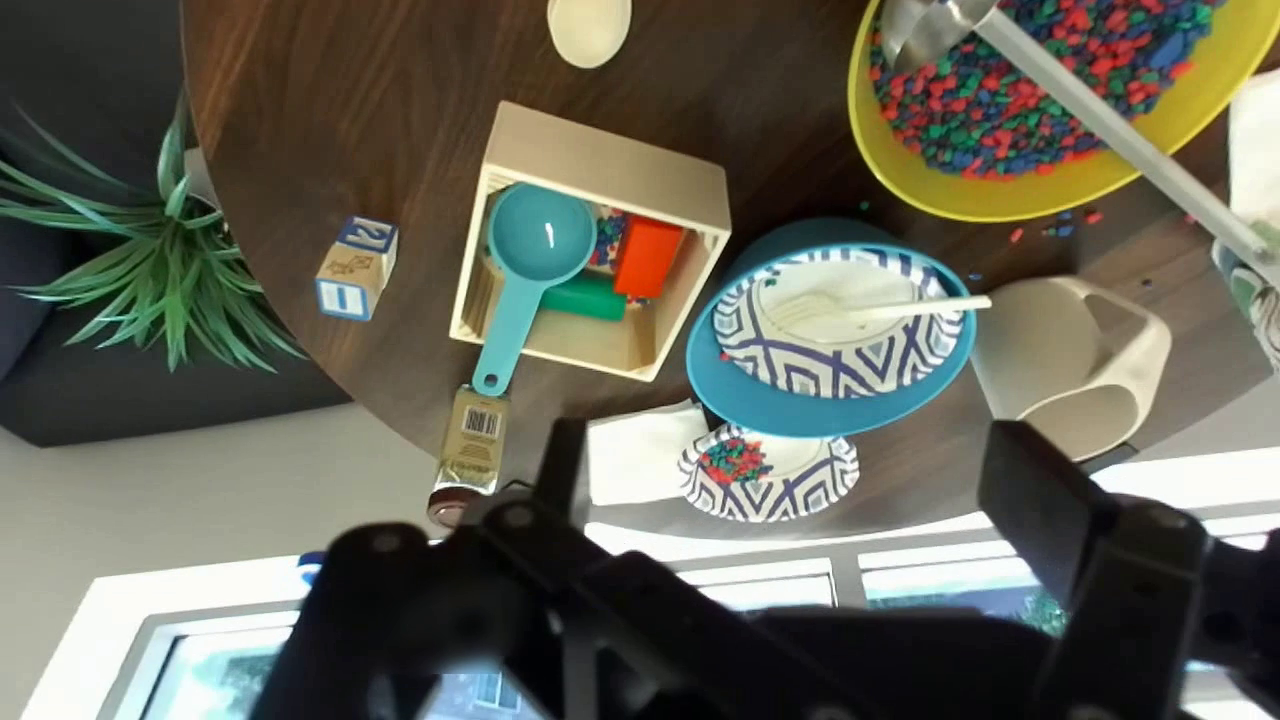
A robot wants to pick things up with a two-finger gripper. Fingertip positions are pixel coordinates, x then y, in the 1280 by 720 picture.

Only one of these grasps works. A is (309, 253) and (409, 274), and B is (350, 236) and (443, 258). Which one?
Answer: A

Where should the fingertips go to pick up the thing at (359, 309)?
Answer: [[313, 256], [405, 275]]

